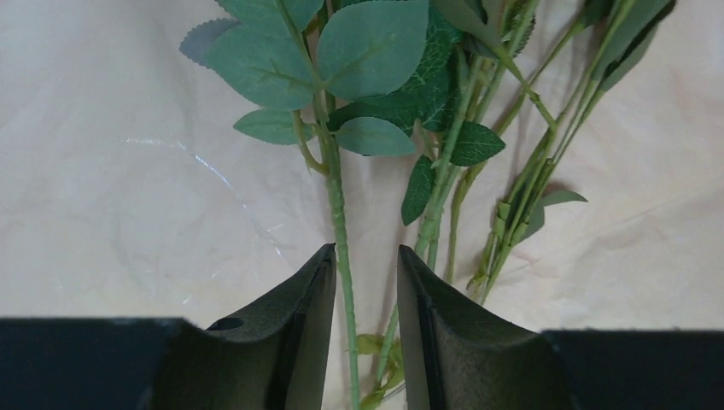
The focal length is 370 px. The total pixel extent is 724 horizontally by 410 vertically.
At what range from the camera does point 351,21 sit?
0.115 metres

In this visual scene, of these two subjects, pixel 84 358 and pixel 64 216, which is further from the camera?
pixel 64 216

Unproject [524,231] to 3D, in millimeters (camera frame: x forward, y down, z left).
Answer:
(190, 12, -80)

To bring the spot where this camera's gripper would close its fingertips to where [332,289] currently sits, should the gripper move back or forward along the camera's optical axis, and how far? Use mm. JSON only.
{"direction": "back", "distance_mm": 28}

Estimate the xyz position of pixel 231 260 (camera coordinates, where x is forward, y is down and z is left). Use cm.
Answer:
(20.0, 2.8, 7.4)

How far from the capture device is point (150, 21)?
0.529 ft

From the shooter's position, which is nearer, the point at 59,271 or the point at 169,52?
the point at 169,52

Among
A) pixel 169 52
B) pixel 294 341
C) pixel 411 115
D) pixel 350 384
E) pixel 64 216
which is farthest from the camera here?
pixel 350 384

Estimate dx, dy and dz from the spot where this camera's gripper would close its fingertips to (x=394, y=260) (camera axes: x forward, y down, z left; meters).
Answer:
(0.052, 0.011, -0.015)

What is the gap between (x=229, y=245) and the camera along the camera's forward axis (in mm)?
197

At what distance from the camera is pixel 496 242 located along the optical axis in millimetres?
198

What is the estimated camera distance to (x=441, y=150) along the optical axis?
16.2cm

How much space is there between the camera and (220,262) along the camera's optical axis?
200 mm

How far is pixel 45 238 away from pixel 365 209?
169mm

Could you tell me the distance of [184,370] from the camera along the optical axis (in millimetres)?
32

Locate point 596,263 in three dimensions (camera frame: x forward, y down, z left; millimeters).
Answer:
(204, 31, -127)

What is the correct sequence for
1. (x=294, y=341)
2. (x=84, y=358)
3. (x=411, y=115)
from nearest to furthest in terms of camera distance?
(x=84, y=358) → (x=294, y=341) → (x=411, y=115)

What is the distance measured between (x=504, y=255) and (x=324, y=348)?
0.125 metres

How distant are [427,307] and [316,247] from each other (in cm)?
12.1

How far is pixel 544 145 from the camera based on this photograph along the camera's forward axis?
0.170m

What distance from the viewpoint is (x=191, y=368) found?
3.3cm

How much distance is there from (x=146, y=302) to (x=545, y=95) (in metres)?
0.238

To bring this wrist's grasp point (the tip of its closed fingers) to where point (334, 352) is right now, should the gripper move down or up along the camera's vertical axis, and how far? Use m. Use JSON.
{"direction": "down", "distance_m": 0.070}

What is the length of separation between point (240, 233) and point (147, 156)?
0.059m

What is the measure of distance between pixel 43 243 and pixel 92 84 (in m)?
0.091

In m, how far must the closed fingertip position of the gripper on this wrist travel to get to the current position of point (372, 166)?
0.052
